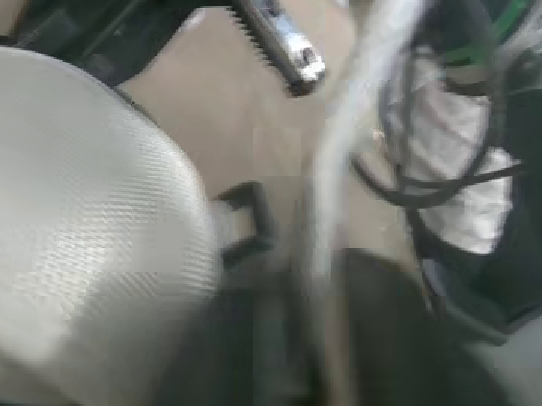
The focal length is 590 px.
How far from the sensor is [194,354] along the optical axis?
0.238ft

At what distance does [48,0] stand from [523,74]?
0.219 m

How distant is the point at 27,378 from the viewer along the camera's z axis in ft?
0.237

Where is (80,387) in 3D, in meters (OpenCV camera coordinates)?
(-0.024, 0.024, 0.074)

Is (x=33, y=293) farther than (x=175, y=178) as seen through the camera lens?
No

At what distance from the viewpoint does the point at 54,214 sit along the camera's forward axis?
0.281ft

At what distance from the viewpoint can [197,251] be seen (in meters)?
0.098

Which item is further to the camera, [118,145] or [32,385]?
[118,145]

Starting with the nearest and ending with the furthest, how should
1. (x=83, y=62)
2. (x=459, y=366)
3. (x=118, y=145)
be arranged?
(x=459, y=366) → (x=118, y=145) → (x=83, y=62)

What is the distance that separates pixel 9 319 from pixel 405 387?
1.93 inches

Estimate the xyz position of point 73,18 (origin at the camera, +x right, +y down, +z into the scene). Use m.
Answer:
(-0.052, -0.049, 0.158)

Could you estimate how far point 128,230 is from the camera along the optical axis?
0.092 meters

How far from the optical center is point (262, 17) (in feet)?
0.584

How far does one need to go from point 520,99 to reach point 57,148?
0.255m

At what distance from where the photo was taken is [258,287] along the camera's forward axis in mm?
84

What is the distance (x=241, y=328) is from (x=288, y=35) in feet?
0.412

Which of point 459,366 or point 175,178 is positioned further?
point 175,178

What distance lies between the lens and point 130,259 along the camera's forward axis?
0.089 meters

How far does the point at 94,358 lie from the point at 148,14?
124 millimetres

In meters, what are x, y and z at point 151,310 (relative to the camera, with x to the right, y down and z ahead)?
(-0.018, 0.016, 0.087)

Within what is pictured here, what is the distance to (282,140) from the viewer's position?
1.253ft

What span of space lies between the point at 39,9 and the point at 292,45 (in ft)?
0.237

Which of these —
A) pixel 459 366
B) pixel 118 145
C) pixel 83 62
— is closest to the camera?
pixel 459 366
